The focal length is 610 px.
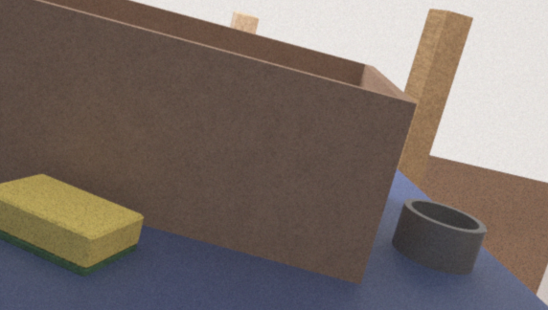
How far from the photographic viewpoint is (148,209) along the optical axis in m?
0.550

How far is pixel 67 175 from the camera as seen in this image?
0.548m

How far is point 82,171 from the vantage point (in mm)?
546

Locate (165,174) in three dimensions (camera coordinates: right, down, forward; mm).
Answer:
(-96, 17, 541)

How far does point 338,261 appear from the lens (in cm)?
54.8

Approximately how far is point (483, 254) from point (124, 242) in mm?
450

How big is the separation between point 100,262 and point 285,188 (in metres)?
0.168

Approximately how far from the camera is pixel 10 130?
1.778ft

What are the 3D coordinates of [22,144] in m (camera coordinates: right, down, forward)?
(-0.223, -0.009, 0.544)

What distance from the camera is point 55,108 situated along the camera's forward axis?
1.754 feet

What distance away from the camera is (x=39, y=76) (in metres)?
0.529

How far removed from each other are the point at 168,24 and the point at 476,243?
1.744 feet

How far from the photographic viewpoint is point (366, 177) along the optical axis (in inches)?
20.85
